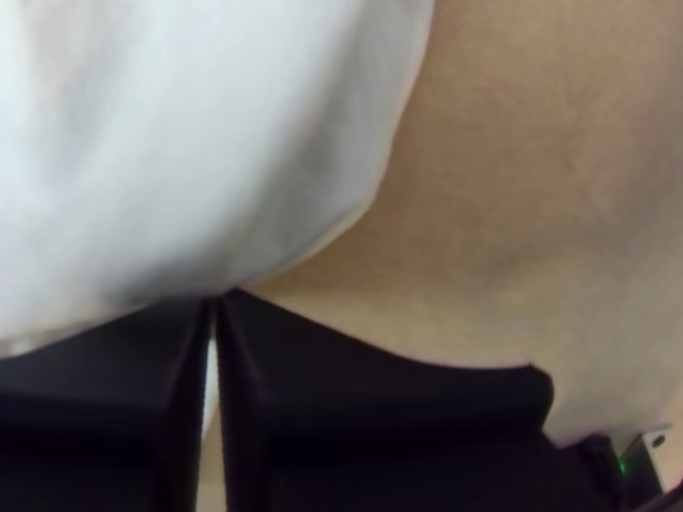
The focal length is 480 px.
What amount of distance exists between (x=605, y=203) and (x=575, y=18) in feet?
0.153

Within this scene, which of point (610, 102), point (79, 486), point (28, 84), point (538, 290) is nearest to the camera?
point (79, 486)

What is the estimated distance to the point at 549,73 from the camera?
92 mm

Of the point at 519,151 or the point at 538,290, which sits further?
the point at 538,290

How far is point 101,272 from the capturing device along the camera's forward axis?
0.097 m

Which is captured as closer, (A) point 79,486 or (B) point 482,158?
(A) point 79,486

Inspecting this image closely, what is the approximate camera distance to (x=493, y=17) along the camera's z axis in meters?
0.086

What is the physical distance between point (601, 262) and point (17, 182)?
0.487ft

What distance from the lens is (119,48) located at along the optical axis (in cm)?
7.7

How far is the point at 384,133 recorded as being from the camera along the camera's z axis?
0.095 metres

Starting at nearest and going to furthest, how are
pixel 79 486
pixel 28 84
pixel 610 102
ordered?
pixel 79 486
pixel 28 84
pixel 610 102

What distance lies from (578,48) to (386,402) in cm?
8.7

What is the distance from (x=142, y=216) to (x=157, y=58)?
0.108 ft

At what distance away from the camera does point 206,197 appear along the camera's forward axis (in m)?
0.093

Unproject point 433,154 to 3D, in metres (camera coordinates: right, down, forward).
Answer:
(0.020, -0.021, 0.101)

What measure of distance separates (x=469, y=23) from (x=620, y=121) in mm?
46

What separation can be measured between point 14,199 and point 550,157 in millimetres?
123

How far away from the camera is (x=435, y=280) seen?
0.393ft

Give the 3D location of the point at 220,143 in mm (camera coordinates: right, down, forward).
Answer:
(-23, -22, 88)

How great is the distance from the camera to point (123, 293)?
0.099 metres

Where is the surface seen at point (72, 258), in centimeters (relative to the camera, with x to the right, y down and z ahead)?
(-5.9, 0.2, 9.5)

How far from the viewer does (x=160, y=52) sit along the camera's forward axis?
0.079 meters
